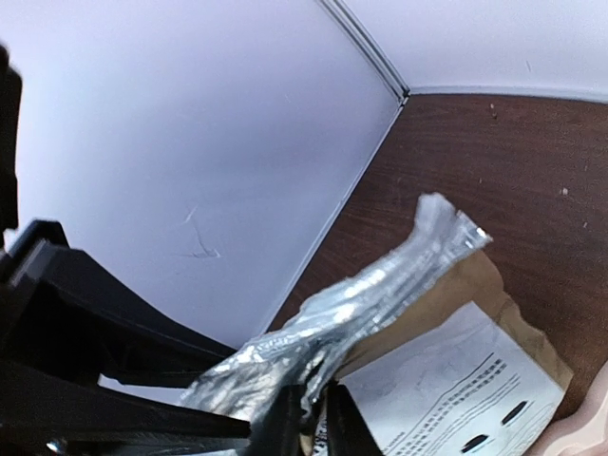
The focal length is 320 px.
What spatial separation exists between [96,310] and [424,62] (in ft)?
2.155

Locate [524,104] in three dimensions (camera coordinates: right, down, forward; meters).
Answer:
(0.350, -0.196, 0.415)

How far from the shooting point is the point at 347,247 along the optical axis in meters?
0.533

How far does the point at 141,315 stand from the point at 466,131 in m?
0.533

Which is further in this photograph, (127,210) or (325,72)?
(325,72)

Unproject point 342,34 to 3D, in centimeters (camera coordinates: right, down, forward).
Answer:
(6.8, -38.5, 57.0)

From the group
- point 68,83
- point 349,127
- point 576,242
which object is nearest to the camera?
point 576,242

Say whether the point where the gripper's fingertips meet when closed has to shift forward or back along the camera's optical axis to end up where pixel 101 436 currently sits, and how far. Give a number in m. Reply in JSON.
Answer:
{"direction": "back", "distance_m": 0.031}

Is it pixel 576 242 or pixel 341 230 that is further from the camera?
pixel 341 230

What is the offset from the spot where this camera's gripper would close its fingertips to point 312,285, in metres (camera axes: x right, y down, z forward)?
(0.004, 0.047, 0.452)

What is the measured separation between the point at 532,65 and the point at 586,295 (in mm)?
367

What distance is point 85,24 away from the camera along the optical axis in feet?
1.085

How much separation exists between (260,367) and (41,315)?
2.83 inches

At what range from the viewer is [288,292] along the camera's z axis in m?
0.582

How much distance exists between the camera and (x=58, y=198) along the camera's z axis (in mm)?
379

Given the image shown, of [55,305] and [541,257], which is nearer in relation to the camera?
[55,305]

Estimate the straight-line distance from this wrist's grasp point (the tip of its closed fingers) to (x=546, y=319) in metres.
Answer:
0.316

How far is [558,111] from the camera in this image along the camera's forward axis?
1.197 feet

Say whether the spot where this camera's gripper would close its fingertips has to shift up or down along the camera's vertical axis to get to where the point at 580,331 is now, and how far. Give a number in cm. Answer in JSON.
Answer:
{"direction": "down", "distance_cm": 5.4}

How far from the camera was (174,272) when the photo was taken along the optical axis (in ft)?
1.683

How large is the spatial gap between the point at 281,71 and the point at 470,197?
14.90 inches

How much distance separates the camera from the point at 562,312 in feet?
0.862

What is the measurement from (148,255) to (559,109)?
69.0 cm

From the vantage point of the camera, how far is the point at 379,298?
85 mm

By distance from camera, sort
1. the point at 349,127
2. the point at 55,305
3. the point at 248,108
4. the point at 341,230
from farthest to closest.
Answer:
the point at 349,127 → the point at 341,230 → the point at 248,108 → the point at 55,305

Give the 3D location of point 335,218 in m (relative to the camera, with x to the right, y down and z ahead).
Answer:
(0.050, -0.015, 0.591)

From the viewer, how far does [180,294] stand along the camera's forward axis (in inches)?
20.80
